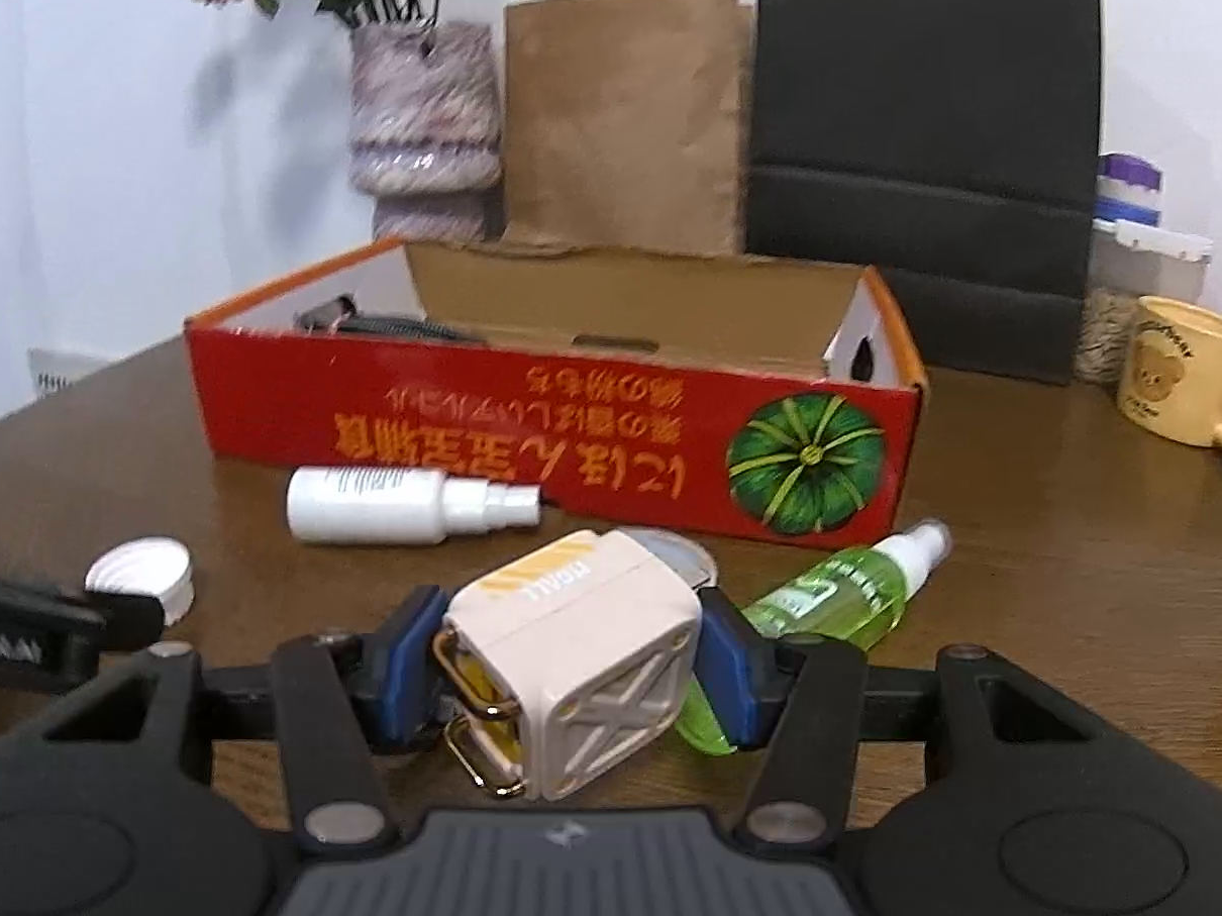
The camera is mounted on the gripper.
Asked to hand over the left-hand one of the two as seen in the picture, which would you give, the cream cube-shaped charger or the green bottle located at (850,596)? Answer: The cream cube-shaped charger.
If the photo is flipped horizontally, on which side of the cream cube-shaped charger would the green bottle located at (850,596) appear: left or right? Answer: Left.
